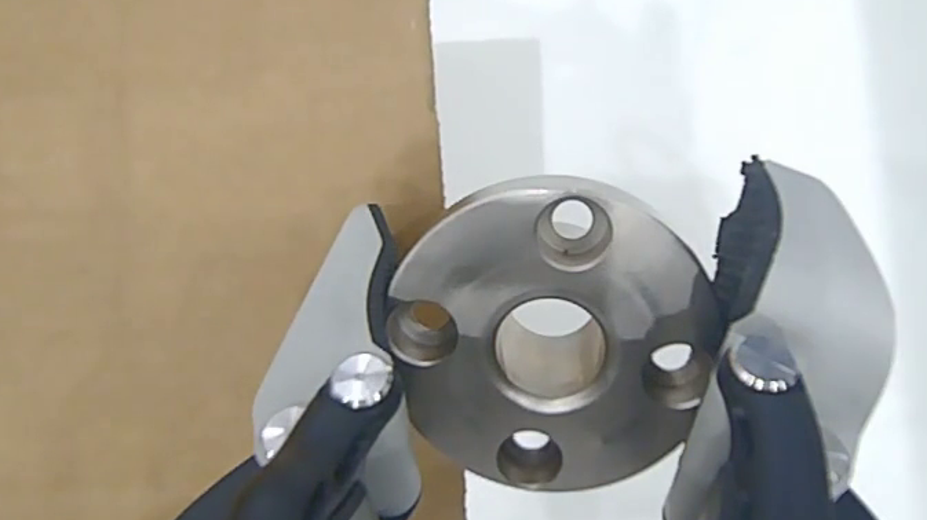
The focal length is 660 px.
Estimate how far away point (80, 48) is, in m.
0.132
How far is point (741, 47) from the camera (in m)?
0.271
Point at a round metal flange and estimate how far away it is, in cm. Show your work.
Position in the image: (492, 339)
Edges: (510, 181), (600, 485)
Apparent size = √((600 − 510)² + (485 − 181)²) = 317 px
Real size ≈ 5.6 cm
Distance from the camera = focal length × real size / apparent size = 660 × 5.6 / 317 = 11.7 cm
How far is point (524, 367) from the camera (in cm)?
12.0
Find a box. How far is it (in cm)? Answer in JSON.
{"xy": [70, 121], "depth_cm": 13.3}
